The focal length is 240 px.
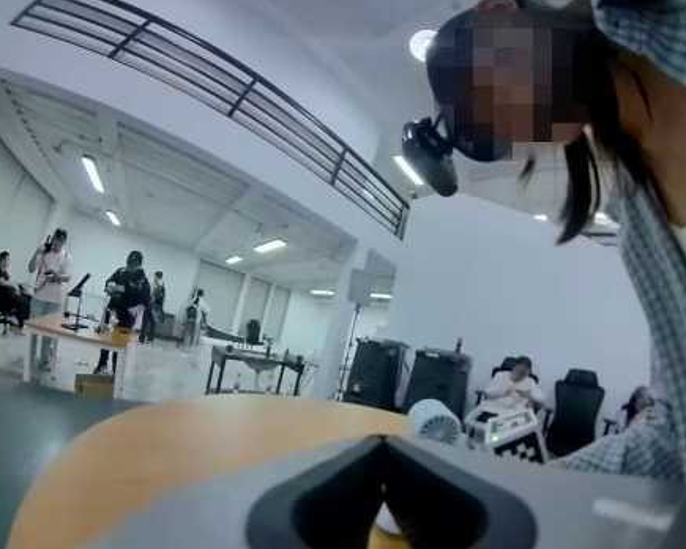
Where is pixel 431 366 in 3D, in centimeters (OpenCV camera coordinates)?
(80.2, 82.8, 195.3)

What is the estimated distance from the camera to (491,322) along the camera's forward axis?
89.20 inches

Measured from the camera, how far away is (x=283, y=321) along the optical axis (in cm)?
609.0

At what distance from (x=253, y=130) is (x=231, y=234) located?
7.239 feet

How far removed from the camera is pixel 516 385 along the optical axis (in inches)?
62.60

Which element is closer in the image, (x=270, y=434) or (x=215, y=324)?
(x=270, y=434)

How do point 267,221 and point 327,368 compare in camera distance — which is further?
point 267,221

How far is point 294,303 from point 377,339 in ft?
13.13

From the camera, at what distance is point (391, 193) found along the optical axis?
3760mm

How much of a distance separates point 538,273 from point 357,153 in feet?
9.04

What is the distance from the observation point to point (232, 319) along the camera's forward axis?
5.50 metres

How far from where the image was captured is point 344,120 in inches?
127.88

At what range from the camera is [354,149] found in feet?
11.02

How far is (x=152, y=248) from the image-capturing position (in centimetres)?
451.8

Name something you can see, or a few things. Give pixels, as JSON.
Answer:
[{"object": "fan", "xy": [437, 422]}]

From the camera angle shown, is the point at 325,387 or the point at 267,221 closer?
the point at 325,387

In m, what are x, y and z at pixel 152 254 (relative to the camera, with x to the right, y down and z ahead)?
(-4.032, -0.562, 4.489)

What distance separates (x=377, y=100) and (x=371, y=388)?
4.14 metres
